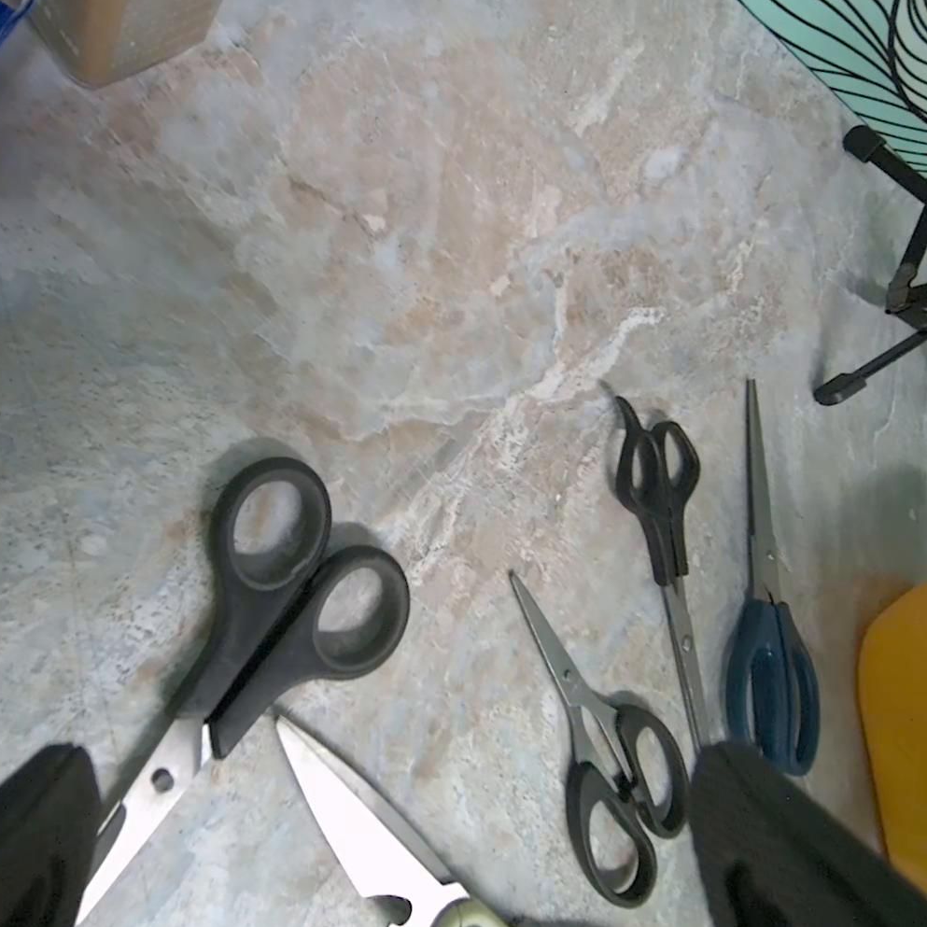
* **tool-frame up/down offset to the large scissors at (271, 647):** 35 mm down
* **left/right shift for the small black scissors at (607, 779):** 77 mm right
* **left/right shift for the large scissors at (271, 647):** 32 mm left
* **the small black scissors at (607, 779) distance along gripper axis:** 85 mm
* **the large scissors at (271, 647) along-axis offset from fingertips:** 58 mm
